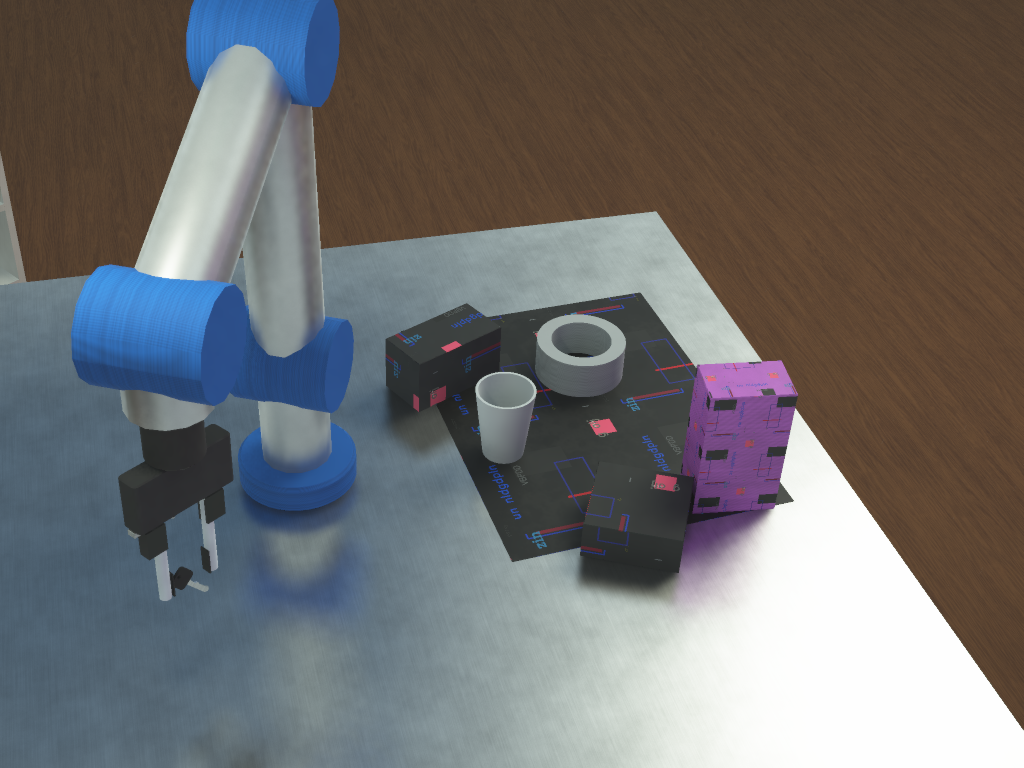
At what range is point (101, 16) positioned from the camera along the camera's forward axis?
14.228 ft

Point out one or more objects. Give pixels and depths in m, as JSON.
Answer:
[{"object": "box", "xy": [738, 435], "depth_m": 1.523}, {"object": "key", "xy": [184, 579], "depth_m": 1.306}]

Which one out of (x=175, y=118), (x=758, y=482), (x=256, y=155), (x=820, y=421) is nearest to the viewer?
(x=256, y=155)

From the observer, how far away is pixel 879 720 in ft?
4.469

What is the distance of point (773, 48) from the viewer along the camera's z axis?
4.355 meters

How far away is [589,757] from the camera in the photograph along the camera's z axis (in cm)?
131.3

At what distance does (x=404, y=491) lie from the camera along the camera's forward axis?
1597 millimetres

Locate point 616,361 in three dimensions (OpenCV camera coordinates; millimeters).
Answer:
(129, -28, 1740)

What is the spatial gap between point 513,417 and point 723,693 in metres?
0.397

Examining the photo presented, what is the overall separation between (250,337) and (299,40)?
361 millimetres

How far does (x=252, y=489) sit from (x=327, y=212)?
77.89 inches

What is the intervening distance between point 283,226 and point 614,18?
10.933ft

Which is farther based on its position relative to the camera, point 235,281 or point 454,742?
point 235,281

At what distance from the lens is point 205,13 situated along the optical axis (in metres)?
1.241

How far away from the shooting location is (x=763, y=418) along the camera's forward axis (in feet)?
4.962

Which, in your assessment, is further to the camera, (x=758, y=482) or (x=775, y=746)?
(x=758, y=482)

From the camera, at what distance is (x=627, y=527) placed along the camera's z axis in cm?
149.5

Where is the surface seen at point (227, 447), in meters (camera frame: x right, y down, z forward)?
(-0.256, 0.057, 1.264)
